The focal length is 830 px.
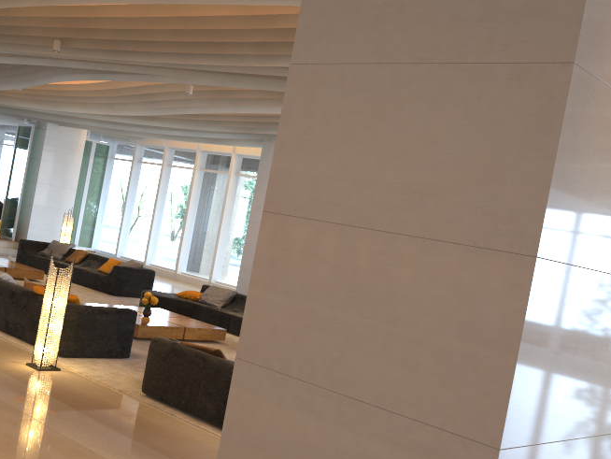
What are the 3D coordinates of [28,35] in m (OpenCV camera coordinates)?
(-3.54, -2.48, 10.60)

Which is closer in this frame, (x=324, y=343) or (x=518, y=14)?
(x=518, y=14)

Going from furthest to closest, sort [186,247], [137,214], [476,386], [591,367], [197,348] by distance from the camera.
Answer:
[137,214]
[186,247]
[197,348]
[591,367]
[476,386]

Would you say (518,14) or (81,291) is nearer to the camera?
(518,14)

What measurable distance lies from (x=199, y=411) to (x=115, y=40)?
4.94 meters

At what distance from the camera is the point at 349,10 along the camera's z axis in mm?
3293

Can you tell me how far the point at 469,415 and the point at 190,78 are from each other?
27.8ft

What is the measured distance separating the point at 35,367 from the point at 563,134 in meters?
6.77

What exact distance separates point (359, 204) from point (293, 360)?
669 millimetres

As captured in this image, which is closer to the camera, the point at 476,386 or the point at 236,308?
the point at 476,386

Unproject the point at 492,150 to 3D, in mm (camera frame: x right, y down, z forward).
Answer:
(627, -262, 2791)

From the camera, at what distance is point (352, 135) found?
3203 millimetres

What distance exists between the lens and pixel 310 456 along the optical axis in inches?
123

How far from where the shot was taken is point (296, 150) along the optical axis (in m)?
3.39

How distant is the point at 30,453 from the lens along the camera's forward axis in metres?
5.59

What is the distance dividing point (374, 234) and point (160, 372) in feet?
16.7

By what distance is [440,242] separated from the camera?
9.45 ft

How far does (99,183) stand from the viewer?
24330mm

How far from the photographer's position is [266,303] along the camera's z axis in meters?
3.39

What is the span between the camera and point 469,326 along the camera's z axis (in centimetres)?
276

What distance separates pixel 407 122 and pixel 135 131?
17477 mm

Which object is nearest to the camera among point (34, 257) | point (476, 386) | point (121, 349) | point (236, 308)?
point (476, 386)

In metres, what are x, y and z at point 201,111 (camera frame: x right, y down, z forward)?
(-1.76, -1.99, 14.02)
